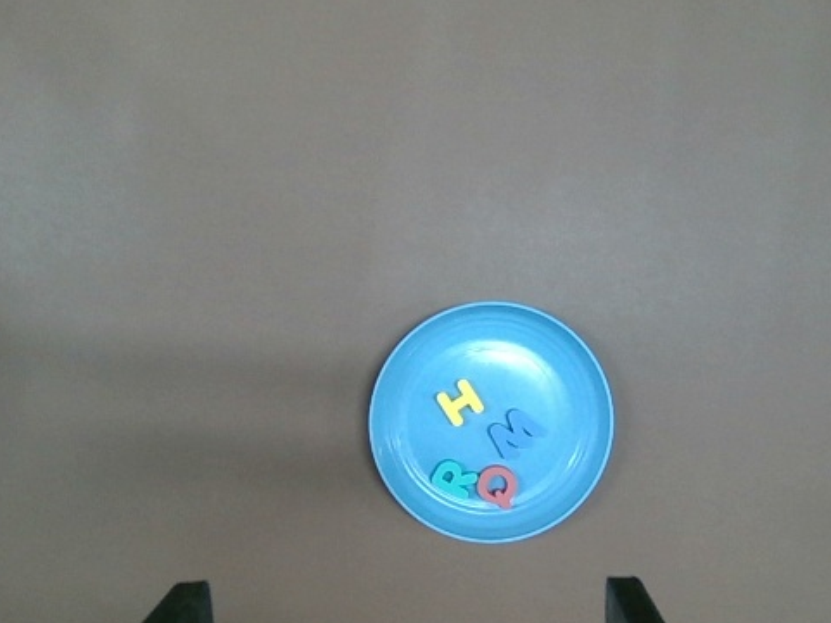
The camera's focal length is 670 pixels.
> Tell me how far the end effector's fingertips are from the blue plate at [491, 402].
My estimate: 39.2 centimeters.
